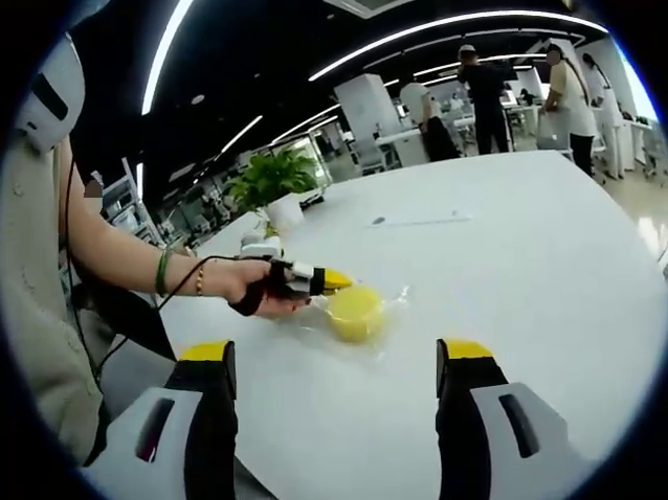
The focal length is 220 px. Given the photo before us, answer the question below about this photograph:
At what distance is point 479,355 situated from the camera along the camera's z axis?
0.255 ft

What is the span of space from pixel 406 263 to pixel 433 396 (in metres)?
0.256

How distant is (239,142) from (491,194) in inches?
261.17

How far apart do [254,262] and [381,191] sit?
651mm

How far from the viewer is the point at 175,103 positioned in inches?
84.64

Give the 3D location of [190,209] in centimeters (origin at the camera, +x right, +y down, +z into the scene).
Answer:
(-400.8, -110.5, 514.2)

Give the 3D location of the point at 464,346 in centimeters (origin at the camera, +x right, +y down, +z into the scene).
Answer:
(6.4, 4.8, 8.7)

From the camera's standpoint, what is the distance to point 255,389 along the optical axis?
26.8 cm

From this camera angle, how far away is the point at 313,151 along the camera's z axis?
5408mm

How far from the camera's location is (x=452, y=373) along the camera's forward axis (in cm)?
7.2

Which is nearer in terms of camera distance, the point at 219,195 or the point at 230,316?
the point at 230,316

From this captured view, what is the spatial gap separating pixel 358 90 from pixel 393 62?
51.22 inches

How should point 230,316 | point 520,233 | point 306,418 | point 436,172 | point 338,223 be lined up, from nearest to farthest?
1. point 306,418
2. point 520,233
3. point 230,316
4. point 338,223
5. point 436,172

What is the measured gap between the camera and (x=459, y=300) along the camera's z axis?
0.876ft

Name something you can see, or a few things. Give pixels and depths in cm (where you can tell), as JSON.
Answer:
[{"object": "round yellow silicone block", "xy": [355, 312], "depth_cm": 28.9}, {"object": "clear plastic wrapper", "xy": [392, 302]}, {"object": "white table", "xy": [522, 271], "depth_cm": 24.0}, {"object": "thin grey strip", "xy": [433, 222], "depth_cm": 47.4}, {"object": "potted plant", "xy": [273, 187], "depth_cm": 80.7}]

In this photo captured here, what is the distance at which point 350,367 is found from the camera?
25.4 cm

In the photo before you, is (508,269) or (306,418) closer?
(306,418)

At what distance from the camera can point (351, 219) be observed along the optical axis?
709 mm
